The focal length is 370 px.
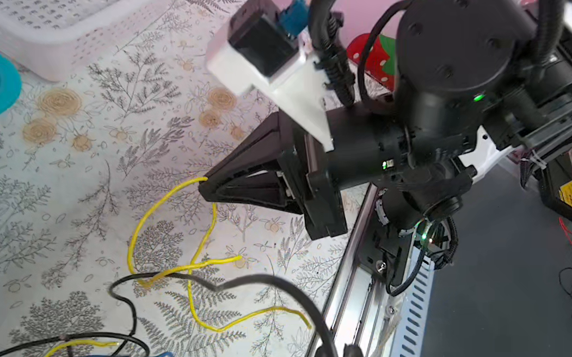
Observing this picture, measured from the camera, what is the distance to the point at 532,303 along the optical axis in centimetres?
52.9

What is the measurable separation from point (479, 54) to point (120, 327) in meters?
0.363

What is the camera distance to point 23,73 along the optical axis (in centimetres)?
45.4

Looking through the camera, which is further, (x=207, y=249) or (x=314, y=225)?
(x=207, y=249)

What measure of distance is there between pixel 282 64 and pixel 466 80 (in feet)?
0.330

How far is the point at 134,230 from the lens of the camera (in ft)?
1.345

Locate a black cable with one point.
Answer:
(267, 279)

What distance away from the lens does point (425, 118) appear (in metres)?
0.189

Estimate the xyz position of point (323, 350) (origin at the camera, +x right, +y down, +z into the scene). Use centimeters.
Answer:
(1.0, 4.0, 9.4)

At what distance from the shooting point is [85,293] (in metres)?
0.372

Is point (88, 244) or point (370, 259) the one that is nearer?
point (88, 244)

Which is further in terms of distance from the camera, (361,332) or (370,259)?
(370,259)

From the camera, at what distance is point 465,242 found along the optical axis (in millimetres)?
545

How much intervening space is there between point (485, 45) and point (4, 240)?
418 millimetres

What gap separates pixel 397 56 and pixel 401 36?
1.0 centimetres

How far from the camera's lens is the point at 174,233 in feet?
1.381

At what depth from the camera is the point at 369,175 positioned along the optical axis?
0.252m

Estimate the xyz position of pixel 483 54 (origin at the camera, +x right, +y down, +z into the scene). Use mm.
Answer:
(98, -58, 164)
